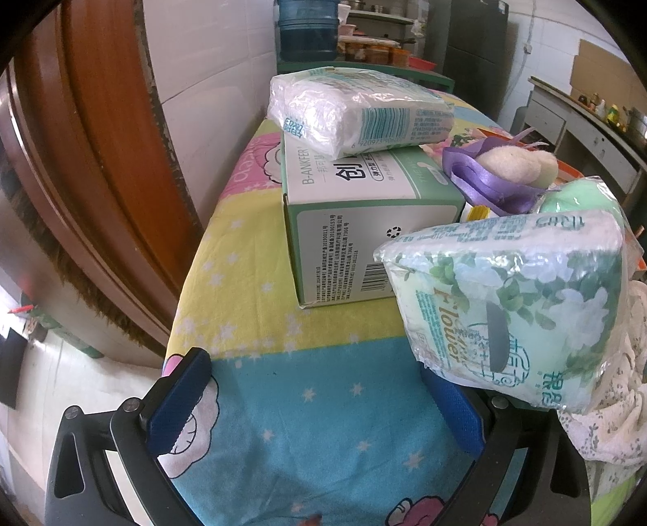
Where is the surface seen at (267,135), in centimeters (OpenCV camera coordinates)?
(-6.6, -15.3, 27.1)

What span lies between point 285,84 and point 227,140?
1.129 feet

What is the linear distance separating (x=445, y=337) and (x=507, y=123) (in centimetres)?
270.3

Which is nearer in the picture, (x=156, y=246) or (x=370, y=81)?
(x=370, y=81)

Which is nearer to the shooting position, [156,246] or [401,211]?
[401,211]

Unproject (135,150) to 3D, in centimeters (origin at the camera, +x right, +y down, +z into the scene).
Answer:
(-15.8, -9.8, 15.3)

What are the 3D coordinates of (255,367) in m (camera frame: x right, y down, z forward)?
(-0.032, 0.049, 0.109)

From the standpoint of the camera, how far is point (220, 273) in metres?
0.14

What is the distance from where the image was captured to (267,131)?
11.10 inches

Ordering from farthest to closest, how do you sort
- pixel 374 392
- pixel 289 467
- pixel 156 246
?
pixel 156 246
pixel 374 392
pixel 289 467

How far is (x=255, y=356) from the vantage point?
113 mm

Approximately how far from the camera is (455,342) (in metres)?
0.07

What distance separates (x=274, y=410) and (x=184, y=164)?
263 millimetres

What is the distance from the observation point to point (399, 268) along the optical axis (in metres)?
0.08

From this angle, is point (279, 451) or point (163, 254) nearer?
point (279, 451)

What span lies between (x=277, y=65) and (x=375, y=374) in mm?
1212

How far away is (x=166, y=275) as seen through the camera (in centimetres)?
23.2

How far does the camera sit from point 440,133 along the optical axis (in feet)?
0.32

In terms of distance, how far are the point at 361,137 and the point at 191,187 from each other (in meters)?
0.25

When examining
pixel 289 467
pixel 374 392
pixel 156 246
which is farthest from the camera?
pixel 156 246

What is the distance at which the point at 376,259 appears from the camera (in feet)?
0.33

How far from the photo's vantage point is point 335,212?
81 mm

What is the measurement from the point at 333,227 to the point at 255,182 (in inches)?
5.66
